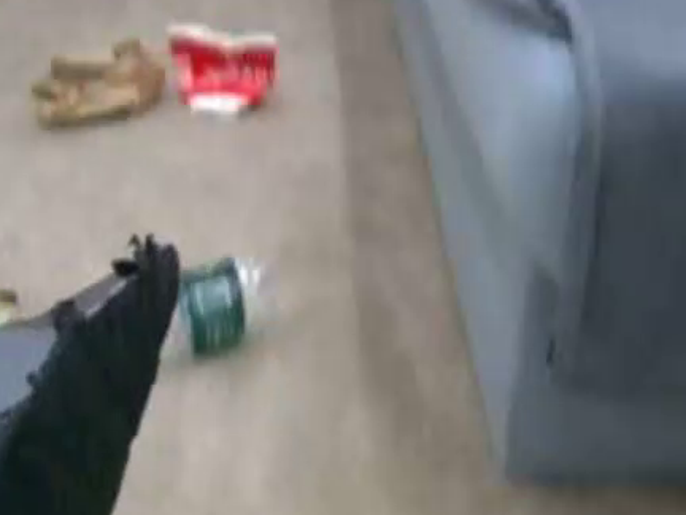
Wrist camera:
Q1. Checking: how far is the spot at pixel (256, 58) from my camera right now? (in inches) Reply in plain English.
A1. Seen from the camera, the spot at pixel (256, 58) lies at a depth of 47 in.

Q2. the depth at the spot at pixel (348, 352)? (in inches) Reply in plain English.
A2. The range from the camera to the spot at pixel (348, 352) is 31 in.

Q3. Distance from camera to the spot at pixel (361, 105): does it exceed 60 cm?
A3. Yep

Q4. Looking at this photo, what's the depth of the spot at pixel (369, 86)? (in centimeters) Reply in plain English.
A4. From the viewpoint of this photo, the spot at pixel (369, 86) is 130 cm away.

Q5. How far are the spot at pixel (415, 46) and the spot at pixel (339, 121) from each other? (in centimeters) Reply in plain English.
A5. Measured in 3D, the distance from the spot at pixel (415, 46) to the spot at pixel (339, 121) is 15 cm.

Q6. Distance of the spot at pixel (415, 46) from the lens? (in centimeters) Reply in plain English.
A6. The depth of the spot at pixel (415, 46) is 114 cm.

